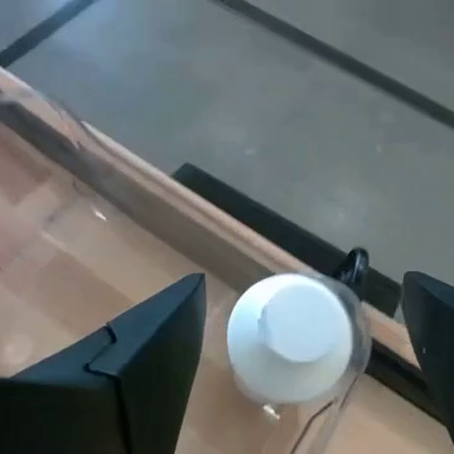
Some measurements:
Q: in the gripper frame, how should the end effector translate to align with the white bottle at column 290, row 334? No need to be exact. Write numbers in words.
zero inches left; one inch down

